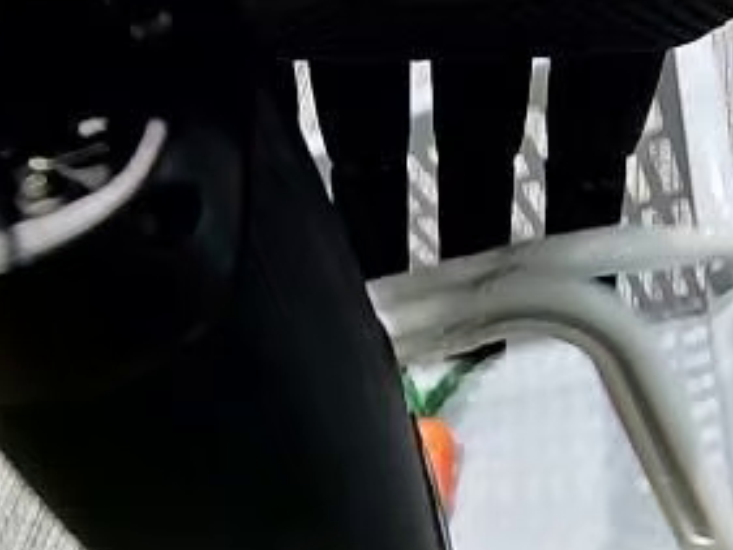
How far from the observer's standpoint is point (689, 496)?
0.597ft

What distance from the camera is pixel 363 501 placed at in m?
0.07

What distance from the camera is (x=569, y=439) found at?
46.8 cm

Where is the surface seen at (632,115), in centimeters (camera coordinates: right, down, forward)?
(4.3, -2.6, 12.4)

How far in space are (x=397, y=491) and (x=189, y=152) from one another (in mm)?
39

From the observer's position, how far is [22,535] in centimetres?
75.6

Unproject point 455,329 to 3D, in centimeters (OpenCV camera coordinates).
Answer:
(1.3, 0.8, 11.1)

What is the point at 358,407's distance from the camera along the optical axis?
67 millimetres

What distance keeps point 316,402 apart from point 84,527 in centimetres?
2.2

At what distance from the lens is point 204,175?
0.174 feet

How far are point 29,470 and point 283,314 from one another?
0.90 inches

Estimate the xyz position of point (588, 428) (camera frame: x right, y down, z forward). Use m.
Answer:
(0.135, 0.093, 0.468)

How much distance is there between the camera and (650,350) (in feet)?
0.43

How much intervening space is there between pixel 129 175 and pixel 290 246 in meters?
0.01

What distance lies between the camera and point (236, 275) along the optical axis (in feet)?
0.18

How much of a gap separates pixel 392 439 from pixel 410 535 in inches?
0.49

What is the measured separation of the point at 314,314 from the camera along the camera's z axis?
61 mm
